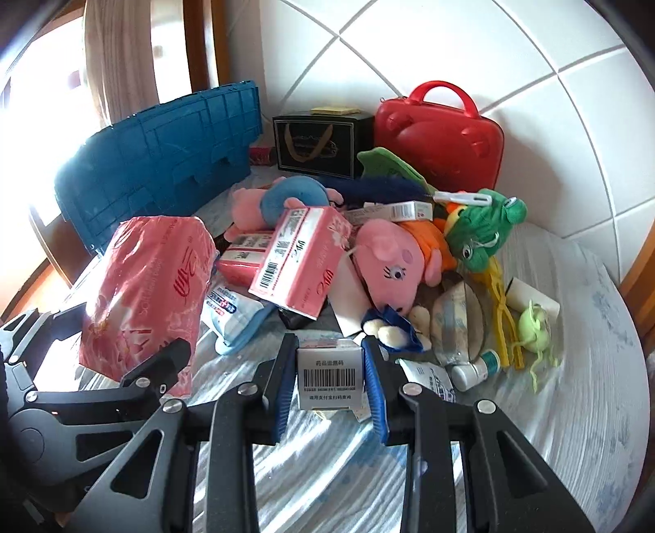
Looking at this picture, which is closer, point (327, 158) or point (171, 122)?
point (171, 122)

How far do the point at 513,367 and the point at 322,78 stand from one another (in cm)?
84.2

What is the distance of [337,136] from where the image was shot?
0.574 meters

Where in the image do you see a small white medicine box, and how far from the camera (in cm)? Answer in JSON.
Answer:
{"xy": [330, 379], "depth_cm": 10.7}

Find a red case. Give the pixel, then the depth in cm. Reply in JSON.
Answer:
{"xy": [438, 135], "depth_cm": 42.1}

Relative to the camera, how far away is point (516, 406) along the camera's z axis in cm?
21.7

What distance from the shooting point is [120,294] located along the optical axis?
113 millimetres

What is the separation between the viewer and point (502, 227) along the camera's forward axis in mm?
283

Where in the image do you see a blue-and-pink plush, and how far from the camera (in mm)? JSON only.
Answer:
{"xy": [283, 201], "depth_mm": 341}

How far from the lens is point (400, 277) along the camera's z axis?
276 mm

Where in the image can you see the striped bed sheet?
[573, 390]

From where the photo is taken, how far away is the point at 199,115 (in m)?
0.431

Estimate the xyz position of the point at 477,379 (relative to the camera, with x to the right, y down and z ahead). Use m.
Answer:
(0.172, 0.116, 0.235)

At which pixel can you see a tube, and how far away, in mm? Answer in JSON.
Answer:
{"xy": [475, 369], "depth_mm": 238}

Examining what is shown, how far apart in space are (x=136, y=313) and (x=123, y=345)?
2.0cm

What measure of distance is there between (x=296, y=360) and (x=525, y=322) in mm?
321

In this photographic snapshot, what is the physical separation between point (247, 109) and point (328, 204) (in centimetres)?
45.8

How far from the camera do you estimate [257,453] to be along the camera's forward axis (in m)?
0.214

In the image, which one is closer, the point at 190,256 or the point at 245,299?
the point at 190,256

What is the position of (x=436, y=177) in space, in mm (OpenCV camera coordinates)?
(235, -215, 475)

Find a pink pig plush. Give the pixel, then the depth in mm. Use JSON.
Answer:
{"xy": [389, 267], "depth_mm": 277}

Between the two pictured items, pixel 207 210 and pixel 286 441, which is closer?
pixel 286 441

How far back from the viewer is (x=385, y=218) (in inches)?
12.57
